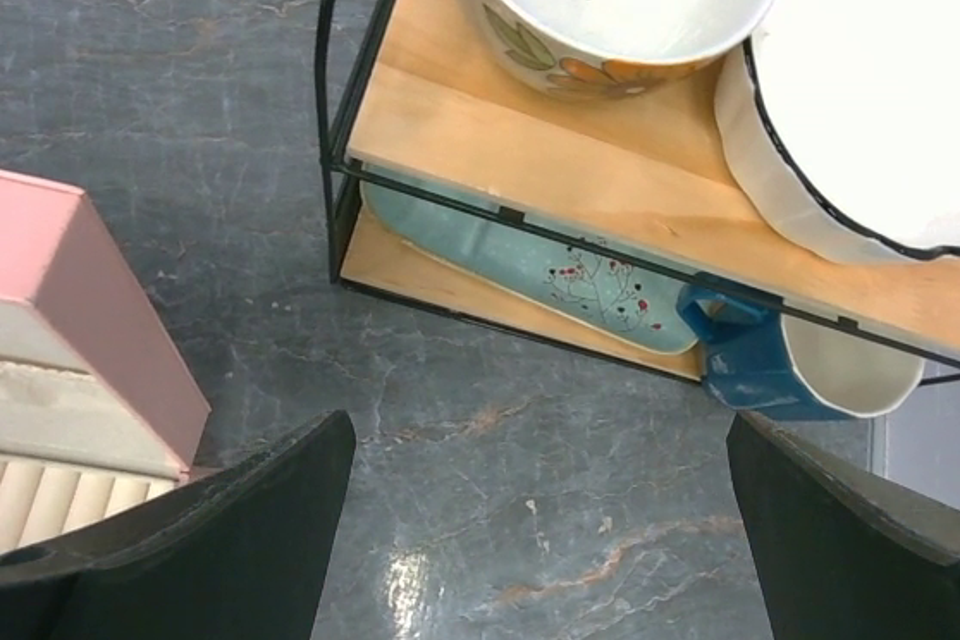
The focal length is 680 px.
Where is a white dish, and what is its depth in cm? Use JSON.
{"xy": [888, 128], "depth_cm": 29.0}
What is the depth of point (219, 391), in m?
0.36
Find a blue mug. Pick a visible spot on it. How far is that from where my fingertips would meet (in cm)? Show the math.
Where the fingertips would meet: pixel (538, 426), depth ~ 14.9 cm
Blue mug: pixel (788, 369), depth ~ 31.0 cm
Forward = object depth - fingertip depth = 31.0 - 14.9 = 16.1 cm
Right of the fingertips ~ 11.3 cm
Down from the fingertips ~ -0.4 cm
Total distance = sqrt(forward**2 + right**2 + down**2) = sqrt(16.1**2 + 11.3**2 + (-0.4)**2) = 19.7 cm
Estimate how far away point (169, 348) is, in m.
0.22
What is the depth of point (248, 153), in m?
0.39
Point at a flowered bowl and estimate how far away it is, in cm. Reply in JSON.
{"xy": [594, 7], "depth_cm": 25.9}
